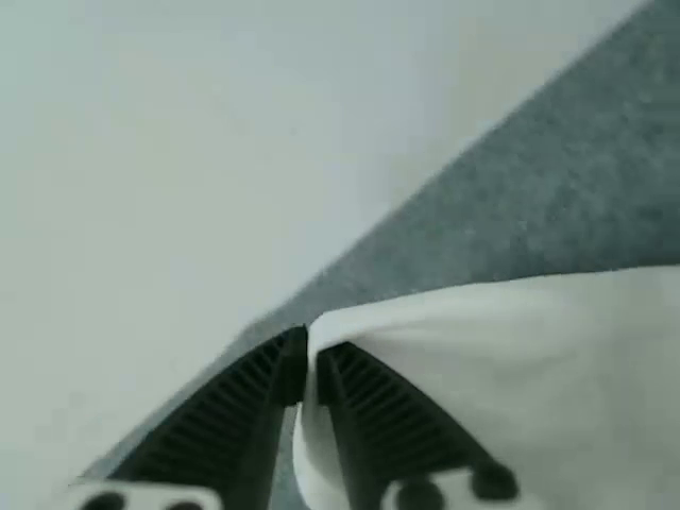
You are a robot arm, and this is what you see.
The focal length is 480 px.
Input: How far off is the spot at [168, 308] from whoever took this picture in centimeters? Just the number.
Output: 34.5
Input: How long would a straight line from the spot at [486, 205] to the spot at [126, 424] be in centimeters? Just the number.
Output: 33.3
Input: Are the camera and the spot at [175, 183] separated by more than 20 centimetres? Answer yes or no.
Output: Yes
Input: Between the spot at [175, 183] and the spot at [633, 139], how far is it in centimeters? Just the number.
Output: 26.1
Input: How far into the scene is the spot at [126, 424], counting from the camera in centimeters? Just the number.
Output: 40.0
